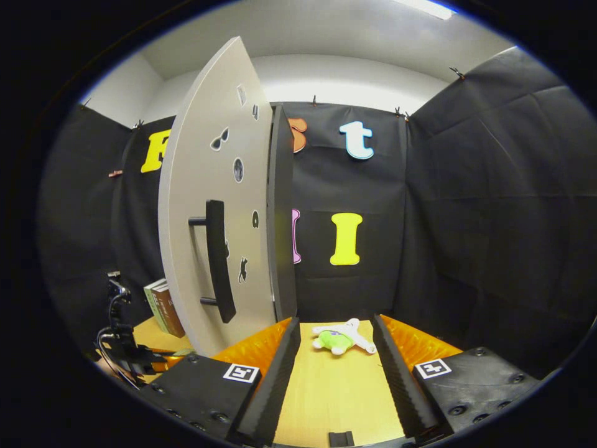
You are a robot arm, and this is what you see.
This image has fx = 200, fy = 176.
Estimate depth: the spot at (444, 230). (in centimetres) 39 cm
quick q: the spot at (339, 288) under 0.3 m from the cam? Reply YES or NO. NO
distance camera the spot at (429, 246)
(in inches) 17 in
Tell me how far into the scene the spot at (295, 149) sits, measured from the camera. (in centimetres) 57 cm
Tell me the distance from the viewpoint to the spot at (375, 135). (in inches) 22 in
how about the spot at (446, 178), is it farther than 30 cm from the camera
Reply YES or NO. YES
